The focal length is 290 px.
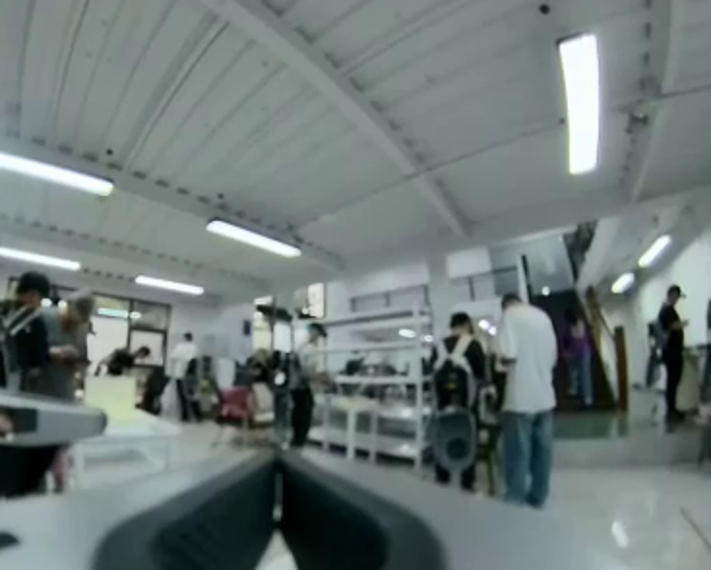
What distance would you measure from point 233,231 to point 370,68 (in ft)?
6.54

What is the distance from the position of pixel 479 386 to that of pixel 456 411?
0.30 metres

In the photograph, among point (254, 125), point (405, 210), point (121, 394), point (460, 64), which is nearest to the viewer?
point (121, 394)

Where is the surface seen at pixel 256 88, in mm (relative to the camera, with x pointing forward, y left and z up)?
(1698, 595, 1352)

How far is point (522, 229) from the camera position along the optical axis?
3520 millimetres

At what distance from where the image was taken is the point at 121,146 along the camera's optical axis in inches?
72.35

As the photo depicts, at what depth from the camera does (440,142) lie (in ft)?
7.92

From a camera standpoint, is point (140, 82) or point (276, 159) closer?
point (140, 82)

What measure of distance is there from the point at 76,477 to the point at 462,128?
11.073ft

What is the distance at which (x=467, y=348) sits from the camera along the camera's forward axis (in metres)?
2.37

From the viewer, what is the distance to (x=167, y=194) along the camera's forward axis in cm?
247.9

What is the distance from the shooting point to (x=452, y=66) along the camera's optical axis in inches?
66.78

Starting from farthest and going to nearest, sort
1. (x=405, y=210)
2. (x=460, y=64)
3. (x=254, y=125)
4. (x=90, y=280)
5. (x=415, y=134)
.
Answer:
(x=90, y=280) > (x=405, y=210) > (x=415, y=134) > (x=254, y=125) > (x=460, y=64)

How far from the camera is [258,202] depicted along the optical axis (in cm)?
306.5

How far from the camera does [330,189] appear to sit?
2.98 metres

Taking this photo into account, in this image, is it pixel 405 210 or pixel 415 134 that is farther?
pixel 405 210

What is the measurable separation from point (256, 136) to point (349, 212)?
1.56m

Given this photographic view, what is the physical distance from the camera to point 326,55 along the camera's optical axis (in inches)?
61.06

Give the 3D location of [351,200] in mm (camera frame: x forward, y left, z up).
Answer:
(3218, 24, 934)

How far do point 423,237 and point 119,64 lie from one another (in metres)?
3.91

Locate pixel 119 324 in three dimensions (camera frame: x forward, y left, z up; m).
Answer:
(4.384, 4.553, -0.731)

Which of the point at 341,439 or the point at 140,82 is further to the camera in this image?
the point at 341,439

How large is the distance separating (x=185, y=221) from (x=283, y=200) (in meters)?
1.36
